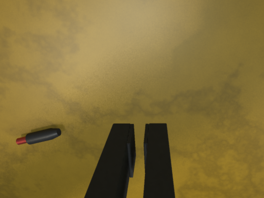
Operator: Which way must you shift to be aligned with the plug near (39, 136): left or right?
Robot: left
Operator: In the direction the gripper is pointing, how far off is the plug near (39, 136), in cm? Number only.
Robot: 5.5
